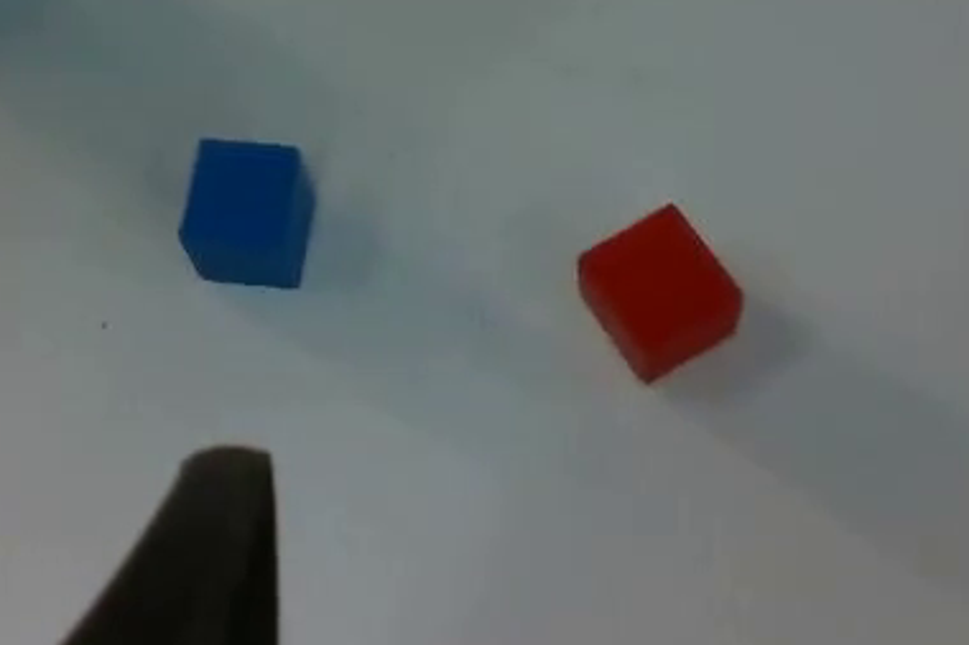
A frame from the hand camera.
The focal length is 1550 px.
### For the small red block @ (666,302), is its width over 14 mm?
Yep.

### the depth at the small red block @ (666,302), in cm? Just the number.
37.3

